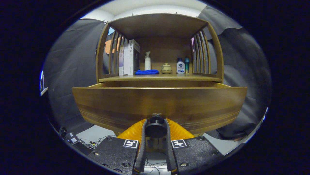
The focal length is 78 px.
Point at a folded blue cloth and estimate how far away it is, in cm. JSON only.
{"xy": [147, 72], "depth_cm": 46.5}
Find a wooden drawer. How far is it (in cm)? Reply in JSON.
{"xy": [158, 105], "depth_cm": 13.7}
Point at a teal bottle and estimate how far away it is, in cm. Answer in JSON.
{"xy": [187, 64], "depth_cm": 55.9}
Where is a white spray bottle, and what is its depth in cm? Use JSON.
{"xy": [147, 61], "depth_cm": 54.5}
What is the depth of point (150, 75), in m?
0.385
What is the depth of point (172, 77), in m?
0.261
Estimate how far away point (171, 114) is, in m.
0.141
